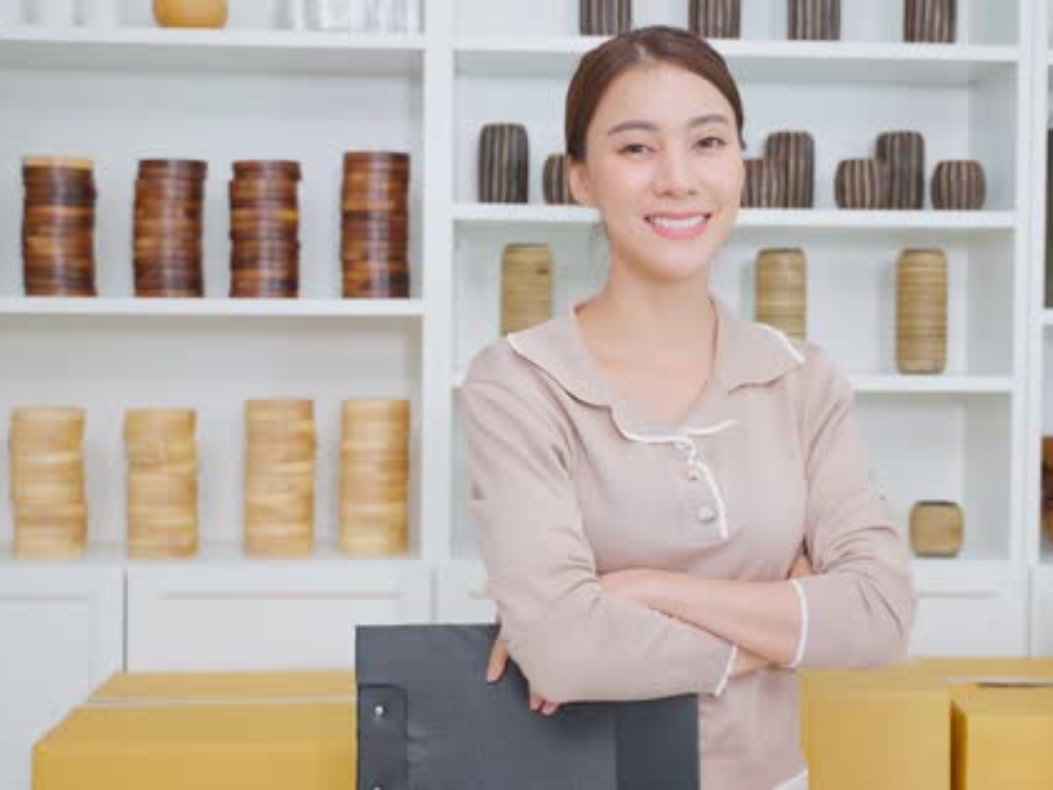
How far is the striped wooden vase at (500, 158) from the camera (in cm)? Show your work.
Edges: (503, 122), (503, 204)
True size ≈ 15.1 cm
Size in pixels = 204 - 122 = 82 px
Focal length ≈ 1620 px
Distance = focal length × true size / size in pixels = 1620 × 15.1 / 82 = 298.3 cm
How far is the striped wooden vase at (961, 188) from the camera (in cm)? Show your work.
Edges: (930, 186), (987, 186)
True size ≈ 10.7 cm
Size in pixels = 987 - 930 = 57 px
Distance = focal length × true size / size in pixels = 1620 × 10.7 / 57 = 304.1 cm
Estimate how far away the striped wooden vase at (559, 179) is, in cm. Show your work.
Edges: (550, 153), (561, 205)
True size ≈ 9.7 cm
Size in pixels = √((561 - 550)² + (205 - 153)²) = 53 px
Distance = focal length × true size / size in pixels = 1620 × 9.7 / 53 = 296.5 cm
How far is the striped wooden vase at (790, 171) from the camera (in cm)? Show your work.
Edges: (788, 130), (788, 208)
True size ≈ 14.5 cm
Size in pixels = 208 - 130 = 78 px
Distance = focal length × true size / size in pixels = 1620 × 14.5 / 78 = 301.2 cm
